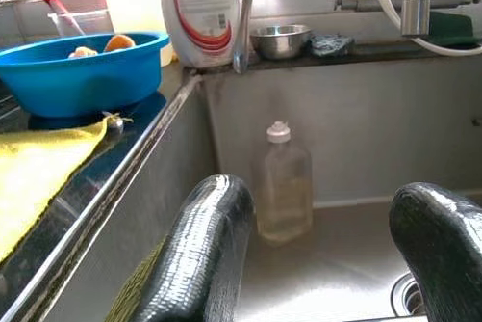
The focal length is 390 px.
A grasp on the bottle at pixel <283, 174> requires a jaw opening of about 7.9 cm.
